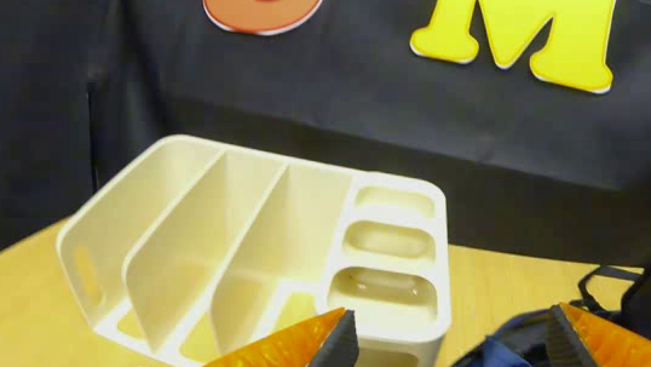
distant one of the surface at x=468, y=126, the surface at x=276, y=297	surface at x=468, y=126
camera-to-surface at x=190, y=239 distance (metres)	0.421
est. distance the surface at x=375, y=40 to the surface at x=298, y=282 (metres)	0.438
3D distance between the surface at x=545, y=160 and the surface at x=190, y=239 (metres)	0.537
direct distance the surface at x=276, y=297–the surface at x=468, y=126 (metres)	0.410
